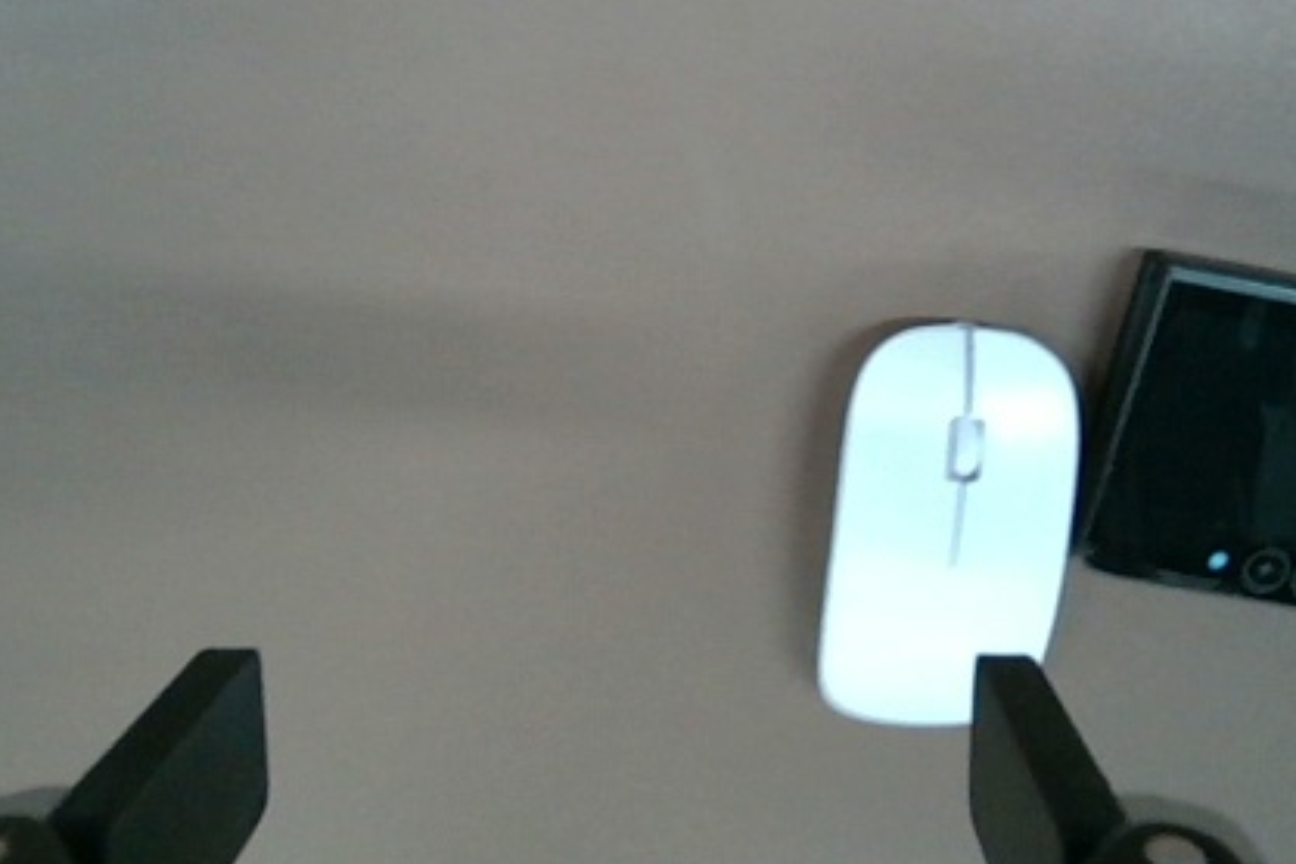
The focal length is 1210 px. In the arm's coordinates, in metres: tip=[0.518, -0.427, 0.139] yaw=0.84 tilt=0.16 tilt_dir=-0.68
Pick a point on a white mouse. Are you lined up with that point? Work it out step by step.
White mouse: at (949, 554)
Spot straight below the gripper: (647, 373)
Offset right in the image ≈ 0.072 m
Offset up in the image ≈ -0.040 m
Image right, in the arm's axes = (cos(yaw), sin(yaw)) = (cos(0.84), sin(0.84)) = (0.667, 0.745)
Image up, in the arm's axes = (-sin(yaw), cos(yaw)) = (-0.745, 0.667)
Move = offset right · image right + offset up · image up = 0.072 · (0.667, 0.745) + (-0.040) · (-0.745, 0.667) = (0.078, 0.027) m
New position = tip + move = (0.518, -0.427) + (0.078, 0.027) = (0.596, -0.400) m
Distance to move = √(0.078² + 0.027²) = 0.083 m
Lined up (within 0.02 m)? 0.083 ≥ 0.02, so no
